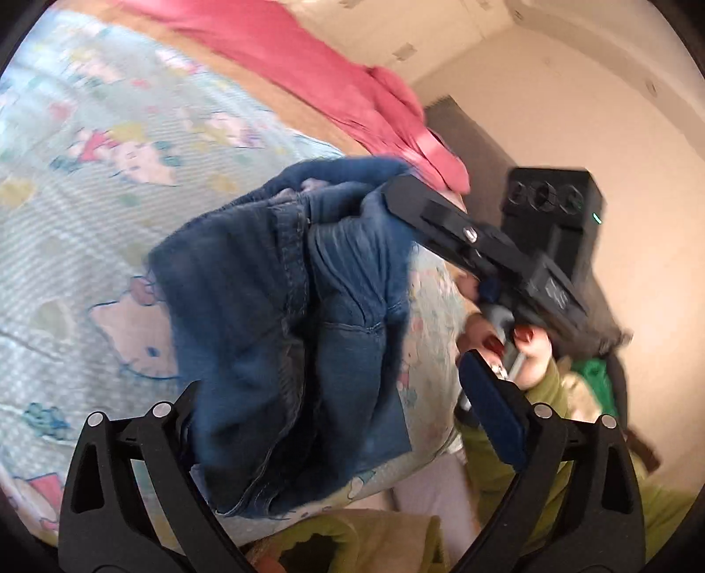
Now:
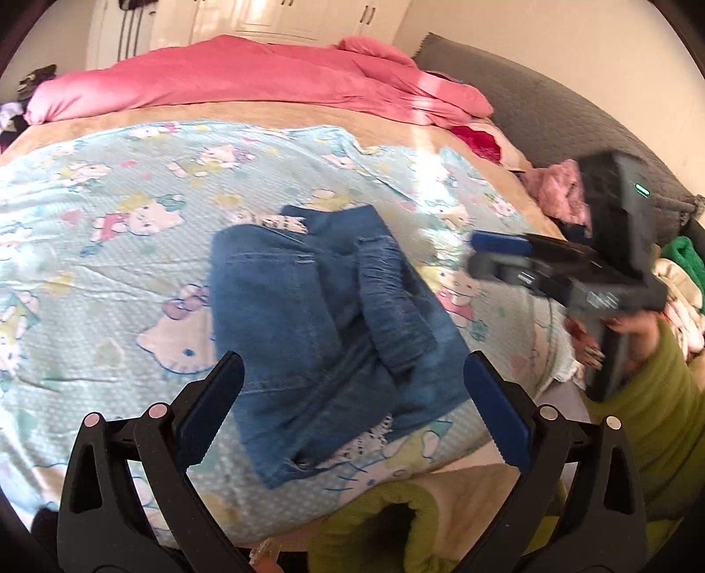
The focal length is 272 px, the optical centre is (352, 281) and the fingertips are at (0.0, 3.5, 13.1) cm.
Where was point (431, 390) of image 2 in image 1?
[373, 442]
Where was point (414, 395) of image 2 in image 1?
[360, 445]
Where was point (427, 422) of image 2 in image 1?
[365, 470]
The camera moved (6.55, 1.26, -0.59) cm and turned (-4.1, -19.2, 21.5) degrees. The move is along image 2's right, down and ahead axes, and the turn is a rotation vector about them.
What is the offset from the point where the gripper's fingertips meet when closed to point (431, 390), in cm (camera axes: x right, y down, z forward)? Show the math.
Match in image 1: (373, 442)
Lens distortion: significant, but it mostly cancels in the depth
With the camera's turn undone = (373, 442) rotated by (4.1, 19.2, -21.5) degrees = (528, 397)
Shift in x = 528 - 431 = 97 px
Pixels from centre = 528 - 352 = 176 px
Depth = (focal length * move right - pixels from centre * move ahead) / shift = (272 * 6.55 - 176 * (-0.59)) / 97 = (1781.6 - (-103.84)) / 97 = 1885.44 / 97 = 19.4 cm
Right of the camera ≈ 6.2 cm
Down from the camera ≈ 8.5 cm
Offset = (right, down, depth) - fingertips = (6.2, 8.5, 19.4) - (0.0, 3.5, 13.1) = (6.2, 5.0, 6.3) cm
Is that point where the fingertips would close? no
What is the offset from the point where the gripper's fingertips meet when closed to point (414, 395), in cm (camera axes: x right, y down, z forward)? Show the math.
Match in image 1: (360, 445)
Lens distortion: significant, but it mostly cancels in the depth
With the camera's turn undone = (360, 445) rotated by (4.1, 19.2, -21.5) degrees = (514, 403)
Shift in x = 514 - 414 = 100 px
Pixels from centre = 514 - 352 = 162 px
Depth = (focal length * move right - pixels from centre * move ahead) / shift = (272 * 6.55 - 162 * (-0.59)) / 100 = (1781.6 - (-95.58)) / 100 = 1877.18 / 100 = 18.8 cm
Right of the camera ≈ 4.7 cm
Down from the camera ≈ 8.6 cm
Offset = (right, down, depth) - fingertips = (4.7, 8.6, 18.8) - (0.0, 3.5, 13.1) = (4.7, 5.1, 5.7) cm
Is that point where the fingertips would close? no
